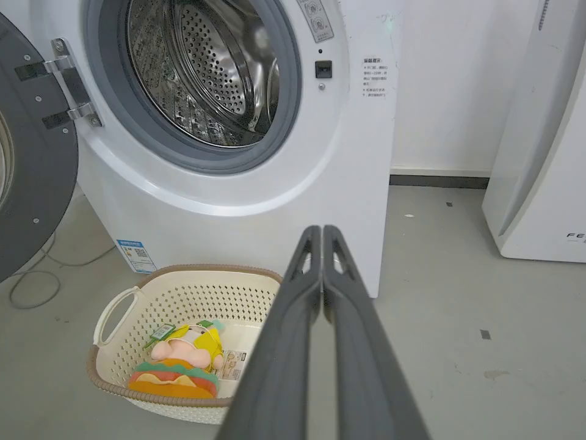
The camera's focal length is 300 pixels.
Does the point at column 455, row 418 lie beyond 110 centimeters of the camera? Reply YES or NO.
NO.
